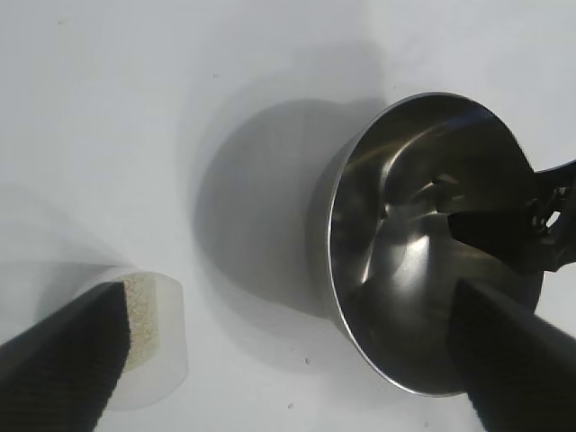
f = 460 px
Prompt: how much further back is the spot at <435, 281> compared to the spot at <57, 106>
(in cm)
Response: 8.6 centimeters

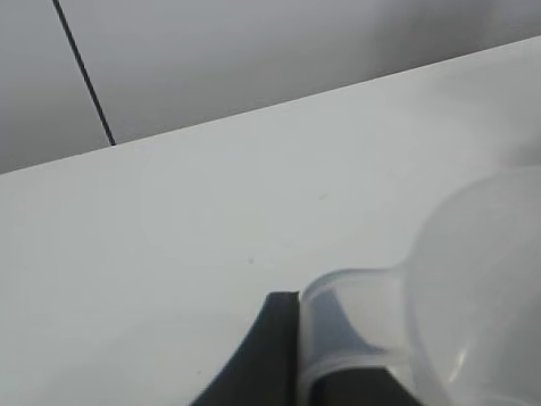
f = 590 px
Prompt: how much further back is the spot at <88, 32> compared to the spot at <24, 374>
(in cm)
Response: 15.1 centimeters

